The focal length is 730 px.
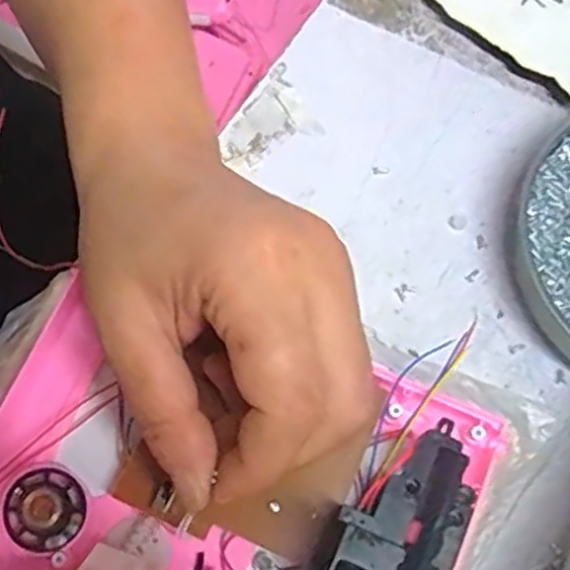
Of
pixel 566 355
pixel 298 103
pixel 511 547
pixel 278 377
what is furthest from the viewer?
pixel 298 103

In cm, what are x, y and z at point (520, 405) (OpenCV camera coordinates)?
(8.4, 4.4, 26.9)

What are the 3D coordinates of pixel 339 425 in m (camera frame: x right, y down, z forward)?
(0.015, 0.039, 0.205)

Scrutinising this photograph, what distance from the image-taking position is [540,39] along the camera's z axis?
1.187 ft

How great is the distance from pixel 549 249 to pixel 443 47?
113mm

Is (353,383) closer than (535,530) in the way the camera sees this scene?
Yes

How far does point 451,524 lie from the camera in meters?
0.23

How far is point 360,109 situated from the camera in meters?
0.35

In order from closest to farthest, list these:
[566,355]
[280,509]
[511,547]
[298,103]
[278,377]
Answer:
[278,377]
[280,509]
[511,547]
[566,355]
[298,103]

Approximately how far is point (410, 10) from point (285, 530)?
25.9 cm

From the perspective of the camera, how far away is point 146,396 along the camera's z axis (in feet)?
0.69

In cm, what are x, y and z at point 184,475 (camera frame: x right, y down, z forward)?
(-2.9, 5.5, 20.5)

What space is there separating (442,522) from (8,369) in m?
0.16

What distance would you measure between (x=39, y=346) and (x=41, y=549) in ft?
0.24

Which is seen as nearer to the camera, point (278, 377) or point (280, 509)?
point (278, 377)

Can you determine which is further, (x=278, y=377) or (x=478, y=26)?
(x=478, y=26)

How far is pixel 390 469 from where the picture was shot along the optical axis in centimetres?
23.9

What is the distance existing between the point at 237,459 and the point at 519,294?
16.8 centimetres

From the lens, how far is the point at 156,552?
0.24m

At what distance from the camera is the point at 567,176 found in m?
0.33

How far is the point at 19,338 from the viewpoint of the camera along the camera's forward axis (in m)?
0.27

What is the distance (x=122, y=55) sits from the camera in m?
0.25
